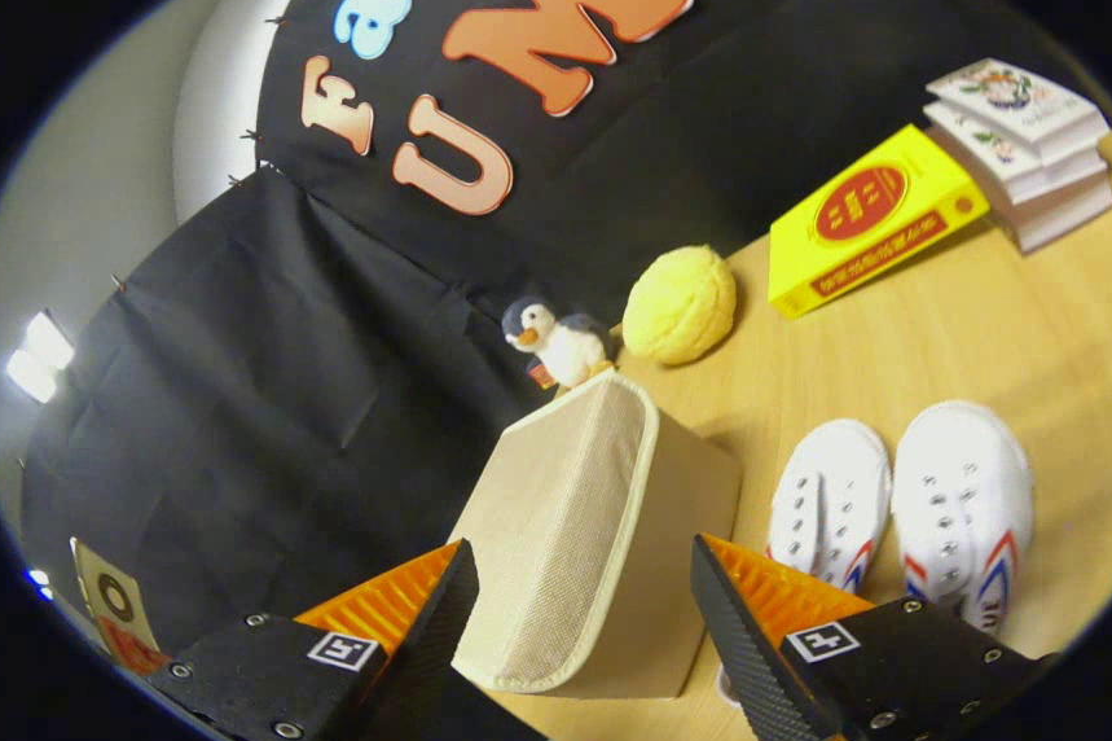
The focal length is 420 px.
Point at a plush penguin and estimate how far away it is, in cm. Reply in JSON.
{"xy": [550, 337], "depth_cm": 67.0}
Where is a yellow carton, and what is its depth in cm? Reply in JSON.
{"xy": [902, 197], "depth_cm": 25.2}
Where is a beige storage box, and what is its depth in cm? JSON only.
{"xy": [609, 469], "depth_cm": 24.8}
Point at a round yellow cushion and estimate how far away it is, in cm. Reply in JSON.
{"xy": [684, 298], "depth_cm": 47.1}
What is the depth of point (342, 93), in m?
0.72
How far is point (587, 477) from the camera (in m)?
0.24
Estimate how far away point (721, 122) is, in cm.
51.8
